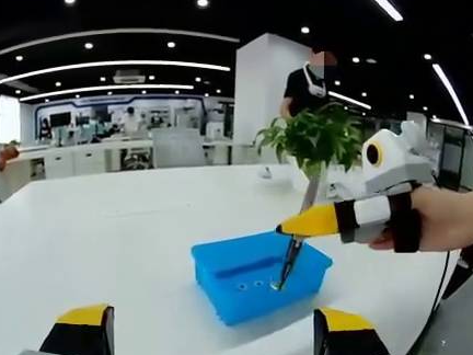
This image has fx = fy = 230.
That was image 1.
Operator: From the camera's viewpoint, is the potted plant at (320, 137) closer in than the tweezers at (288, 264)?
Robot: no
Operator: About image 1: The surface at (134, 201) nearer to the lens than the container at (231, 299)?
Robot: no
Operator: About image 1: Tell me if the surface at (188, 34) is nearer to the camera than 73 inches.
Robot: no
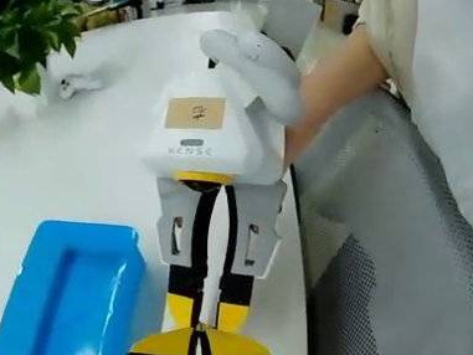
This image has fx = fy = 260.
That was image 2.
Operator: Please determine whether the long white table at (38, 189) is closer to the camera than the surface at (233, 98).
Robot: no
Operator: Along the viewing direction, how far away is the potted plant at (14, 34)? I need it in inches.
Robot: 12.9
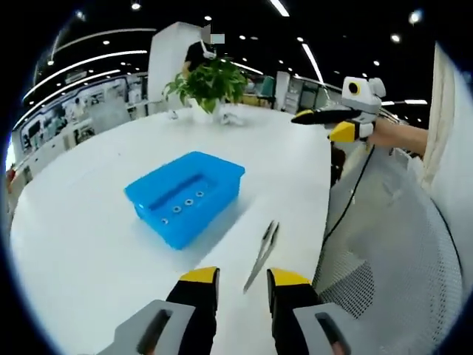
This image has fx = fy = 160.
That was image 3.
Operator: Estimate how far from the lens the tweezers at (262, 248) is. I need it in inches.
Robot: 8.0
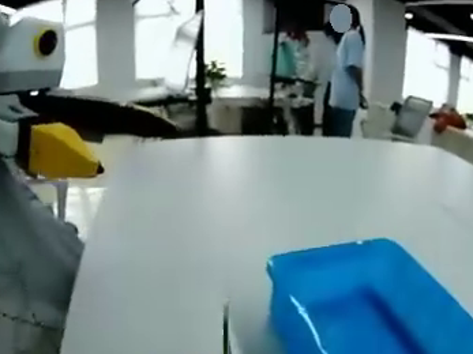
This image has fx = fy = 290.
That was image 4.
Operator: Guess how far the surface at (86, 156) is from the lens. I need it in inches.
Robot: 5.2
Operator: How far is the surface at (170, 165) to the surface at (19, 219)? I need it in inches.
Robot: 13.8
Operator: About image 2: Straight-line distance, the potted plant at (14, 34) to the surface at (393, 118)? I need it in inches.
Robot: 25.9
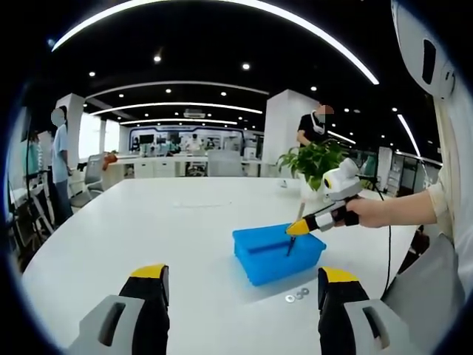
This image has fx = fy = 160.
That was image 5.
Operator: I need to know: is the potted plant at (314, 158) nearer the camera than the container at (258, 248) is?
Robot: no
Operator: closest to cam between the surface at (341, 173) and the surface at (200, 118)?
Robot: surface at (341, 173)
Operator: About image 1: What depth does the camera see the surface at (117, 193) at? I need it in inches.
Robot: 27.2
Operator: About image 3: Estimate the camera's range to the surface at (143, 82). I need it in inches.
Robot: 106.1
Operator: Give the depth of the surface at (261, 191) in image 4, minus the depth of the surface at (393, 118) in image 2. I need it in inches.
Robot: 7.5
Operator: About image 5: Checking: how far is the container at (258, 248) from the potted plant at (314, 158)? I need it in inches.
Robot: 20.6
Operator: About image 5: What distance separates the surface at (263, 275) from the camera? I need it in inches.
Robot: 9.1
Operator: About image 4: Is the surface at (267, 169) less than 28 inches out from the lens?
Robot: yes
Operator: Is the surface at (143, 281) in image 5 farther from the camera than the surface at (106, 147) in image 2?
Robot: no
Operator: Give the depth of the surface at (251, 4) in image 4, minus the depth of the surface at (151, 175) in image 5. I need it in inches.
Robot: 61.4
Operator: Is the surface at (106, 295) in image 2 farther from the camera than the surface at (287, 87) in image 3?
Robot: no
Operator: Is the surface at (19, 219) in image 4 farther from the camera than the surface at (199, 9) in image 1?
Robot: no
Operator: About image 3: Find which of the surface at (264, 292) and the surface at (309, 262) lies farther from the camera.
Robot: surface at (309, 262)
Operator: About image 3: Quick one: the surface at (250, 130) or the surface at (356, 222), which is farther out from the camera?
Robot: surface at (250, 130)
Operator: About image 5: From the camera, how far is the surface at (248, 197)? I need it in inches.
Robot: 29.3
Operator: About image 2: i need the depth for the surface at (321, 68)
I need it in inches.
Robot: 9.2
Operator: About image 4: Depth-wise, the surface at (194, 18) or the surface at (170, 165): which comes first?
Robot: surface at (170, 165)
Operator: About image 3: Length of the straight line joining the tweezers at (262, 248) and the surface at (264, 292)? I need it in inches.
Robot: 2.5
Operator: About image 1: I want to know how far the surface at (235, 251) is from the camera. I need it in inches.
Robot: 13.3
